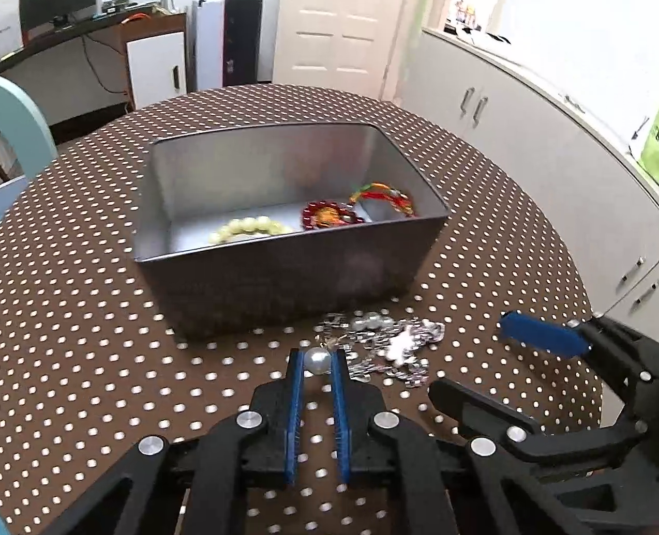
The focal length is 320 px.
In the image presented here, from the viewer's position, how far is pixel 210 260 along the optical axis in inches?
4.43

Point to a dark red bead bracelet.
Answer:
(329,215)

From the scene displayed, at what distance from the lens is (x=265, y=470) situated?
62 millimetres

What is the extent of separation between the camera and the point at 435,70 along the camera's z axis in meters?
1.00

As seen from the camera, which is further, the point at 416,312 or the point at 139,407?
the point at 416,312

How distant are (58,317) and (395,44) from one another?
2412 millimetres

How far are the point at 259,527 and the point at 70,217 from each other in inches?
9.92

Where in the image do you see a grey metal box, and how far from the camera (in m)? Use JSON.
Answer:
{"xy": [296, 277], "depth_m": 0.140}

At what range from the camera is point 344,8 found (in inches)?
59.72

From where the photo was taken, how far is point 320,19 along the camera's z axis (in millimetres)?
1547

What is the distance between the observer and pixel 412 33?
175.5cm

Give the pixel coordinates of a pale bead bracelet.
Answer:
[250, 228]

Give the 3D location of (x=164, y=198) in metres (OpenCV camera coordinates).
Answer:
(-0.103, -0.044, 0.176)

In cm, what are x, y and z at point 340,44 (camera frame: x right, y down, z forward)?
(8.8, -148.2, 172.7)

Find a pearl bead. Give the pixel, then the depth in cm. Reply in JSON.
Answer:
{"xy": [317, 361], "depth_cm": 12.3}

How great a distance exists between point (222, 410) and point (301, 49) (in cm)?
214.6

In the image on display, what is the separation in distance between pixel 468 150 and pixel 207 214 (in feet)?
1.03

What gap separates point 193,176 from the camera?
0.587 ft

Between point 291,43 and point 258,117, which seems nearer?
point 258,117

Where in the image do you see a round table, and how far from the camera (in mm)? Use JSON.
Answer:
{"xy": [58, 308], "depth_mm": 144}

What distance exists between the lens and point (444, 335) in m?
0.18

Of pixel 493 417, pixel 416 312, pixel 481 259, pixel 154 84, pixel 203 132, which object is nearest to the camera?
pixel 493 417
